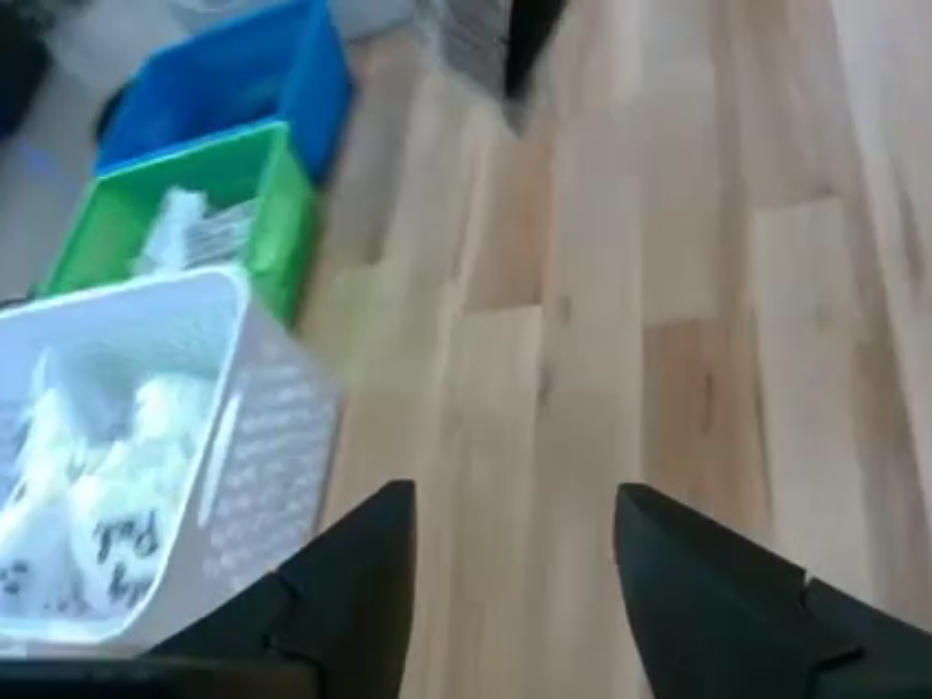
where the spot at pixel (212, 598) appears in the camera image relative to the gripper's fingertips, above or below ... below
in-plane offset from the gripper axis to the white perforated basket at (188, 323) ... 13.0 cm left; 2.0 cm down
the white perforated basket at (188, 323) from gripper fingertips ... 25.3 cm
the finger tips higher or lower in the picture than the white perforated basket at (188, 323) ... lower
